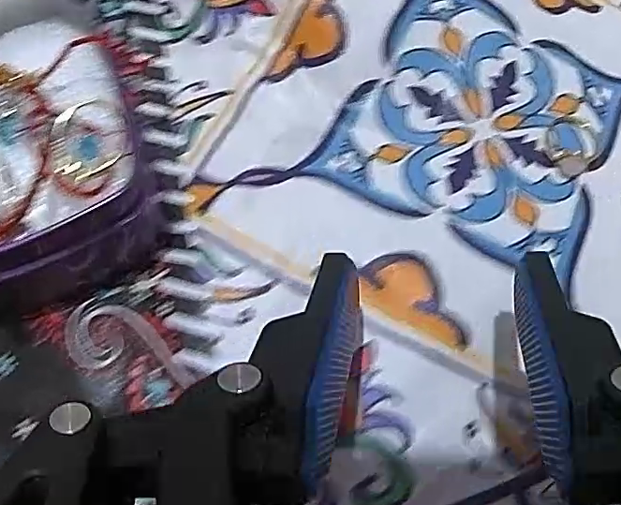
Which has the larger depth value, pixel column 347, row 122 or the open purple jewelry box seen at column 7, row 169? Pixel column 347, row 122
